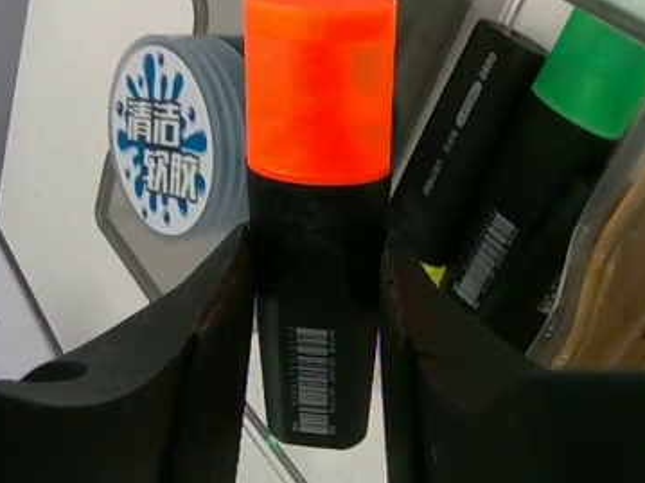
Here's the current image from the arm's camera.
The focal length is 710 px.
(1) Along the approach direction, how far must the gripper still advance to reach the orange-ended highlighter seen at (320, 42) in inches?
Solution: 0.2in.
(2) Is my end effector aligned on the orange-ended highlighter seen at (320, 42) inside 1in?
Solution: No.
